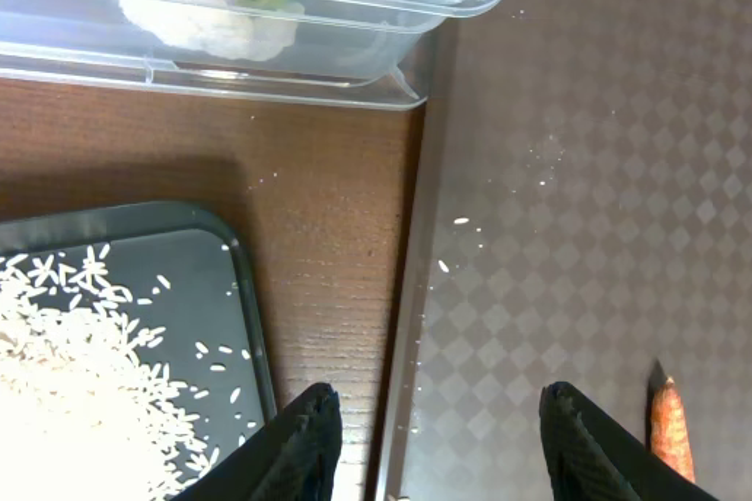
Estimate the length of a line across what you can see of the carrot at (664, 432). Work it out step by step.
Actual span ≈ 1.9 cm
Opposite edges: (650, 435), (686, 429)
Span in pixels = √((686 − 650)² + (435 − 429)²) = 36 px
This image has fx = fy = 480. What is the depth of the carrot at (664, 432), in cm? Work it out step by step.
Depth = focal length × actual span / span in pixels = 480 × 1.9 / 36 = 25.3 cm
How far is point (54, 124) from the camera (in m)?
0.184
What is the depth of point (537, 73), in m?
0.241
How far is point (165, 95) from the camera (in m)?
0.194
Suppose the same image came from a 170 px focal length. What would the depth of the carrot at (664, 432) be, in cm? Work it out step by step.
Depth = focal length × actual span / span in pixels = 170 × 1.9 / 36 = 9.0 cm
